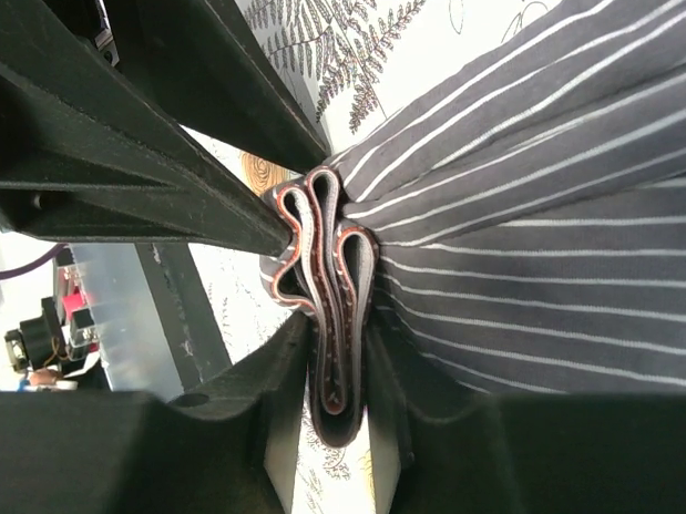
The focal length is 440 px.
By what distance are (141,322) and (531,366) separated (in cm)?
41.0

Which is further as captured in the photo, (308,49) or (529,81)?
(308,49)

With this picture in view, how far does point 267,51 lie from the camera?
6.78 inches

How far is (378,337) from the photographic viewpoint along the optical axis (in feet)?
0.38

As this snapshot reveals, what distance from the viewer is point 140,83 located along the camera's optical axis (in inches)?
5.80

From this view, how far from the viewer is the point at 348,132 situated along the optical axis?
0.481ft

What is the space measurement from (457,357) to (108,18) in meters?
0.14

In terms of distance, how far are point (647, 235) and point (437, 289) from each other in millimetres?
49

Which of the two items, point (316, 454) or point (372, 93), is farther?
point (316, 454)

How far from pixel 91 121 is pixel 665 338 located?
13.2cm

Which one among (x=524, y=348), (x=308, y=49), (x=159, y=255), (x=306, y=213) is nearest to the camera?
(x=524, y=348)

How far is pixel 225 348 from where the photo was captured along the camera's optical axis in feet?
0.89

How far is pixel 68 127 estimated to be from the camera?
107 mm

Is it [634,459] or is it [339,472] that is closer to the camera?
[634,459]

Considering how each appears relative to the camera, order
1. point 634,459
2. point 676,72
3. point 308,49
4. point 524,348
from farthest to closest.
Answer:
point 308,49, point 524,348, point 676,72, point 634,459

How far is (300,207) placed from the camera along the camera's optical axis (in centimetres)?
13.0

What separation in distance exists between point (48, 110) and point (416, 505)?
11.6cm

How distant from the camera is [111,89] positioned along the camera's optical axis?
9.5 cm

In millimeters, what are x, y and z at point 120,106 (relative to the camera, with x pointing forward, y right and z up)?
(97, -50, 34)

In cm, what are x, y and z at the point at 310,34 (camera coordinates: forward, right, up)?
(15.1, -1.1, 7.7)

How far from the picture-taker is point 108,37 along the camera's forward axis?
0.452 ft

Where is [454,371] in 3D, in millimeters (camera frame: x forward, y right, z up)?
(118, 30, -31)

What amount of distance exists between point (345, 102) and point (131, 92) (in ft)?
0.23
